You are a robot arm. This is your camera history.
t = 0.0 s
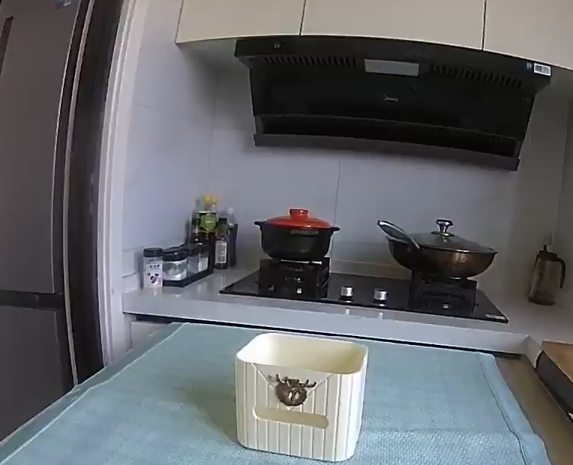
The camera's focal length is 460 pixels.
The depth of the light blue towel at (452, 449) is 558 mm.
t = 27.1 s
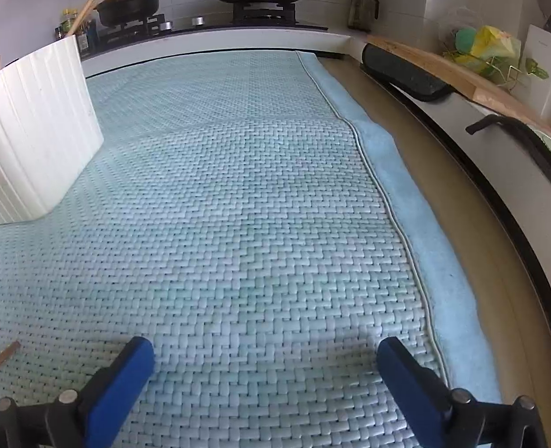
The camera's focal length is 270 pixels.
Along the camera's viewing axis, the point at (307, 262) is 139 mm out.
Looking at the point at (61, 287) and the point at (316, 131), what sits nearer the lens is the point at (61, 287).
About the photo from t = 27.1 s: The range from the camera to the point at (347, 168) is 202 mm.
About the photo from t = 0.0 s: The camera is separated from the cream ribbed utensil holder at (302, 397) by 530 mm.
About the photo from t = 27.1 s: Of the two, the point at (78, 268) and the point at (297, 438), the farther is the point at (78, 268).
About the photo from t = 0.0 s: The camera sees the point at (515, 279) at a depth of 1466 mm.
